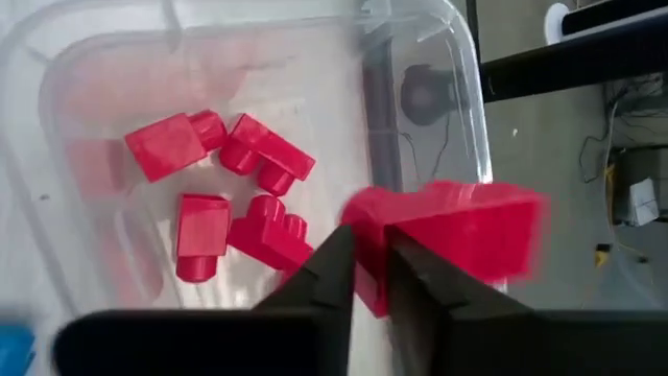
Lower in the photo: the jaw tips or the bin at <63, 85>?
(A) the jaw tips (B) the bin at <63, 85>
(A)
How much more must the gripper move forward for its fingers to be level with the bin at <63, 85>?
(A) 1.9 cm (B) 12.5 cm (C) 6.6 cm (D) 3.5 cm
(B)
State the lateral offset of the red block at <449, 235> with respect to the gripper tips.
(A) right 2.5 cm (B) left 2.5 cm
(A)
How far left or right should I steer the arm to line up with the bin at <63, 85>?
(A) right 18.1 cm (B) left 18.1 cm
(B)
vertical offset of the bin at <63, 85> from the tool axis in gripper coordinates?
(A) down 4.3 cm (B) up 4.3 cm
(B)
